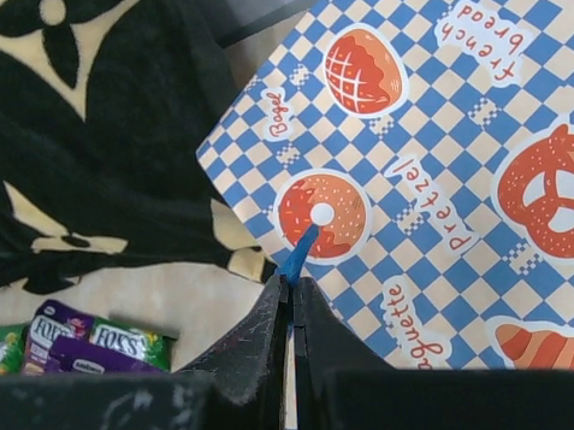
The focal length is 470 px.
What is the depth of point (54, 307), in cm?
65.6
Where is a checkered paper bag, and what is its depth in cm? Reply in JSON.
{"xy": [473, 119], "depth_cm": 21.8}
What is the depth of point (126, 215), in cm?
44.2
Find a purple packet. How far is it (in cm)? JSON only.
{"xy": [54, 322], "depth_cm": 62.9}
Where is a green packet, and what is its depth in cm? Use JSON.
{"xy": [140, 345], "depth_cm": 51.4}
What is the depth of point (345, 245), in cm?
23.0
